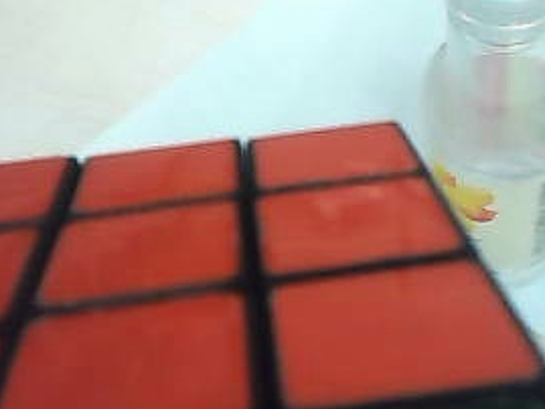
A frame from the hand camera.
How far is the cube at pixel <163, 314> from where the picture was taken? 0.078 m
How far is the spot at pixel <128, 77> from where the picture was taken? 0.547 m
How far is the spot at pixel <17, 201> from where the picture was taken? 0.103 m
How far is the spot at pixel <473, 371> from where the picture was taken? 0.067 m
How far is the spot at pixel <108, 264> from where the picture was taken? 0.088 m
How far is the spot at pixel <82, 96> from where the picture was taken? 0.548 m
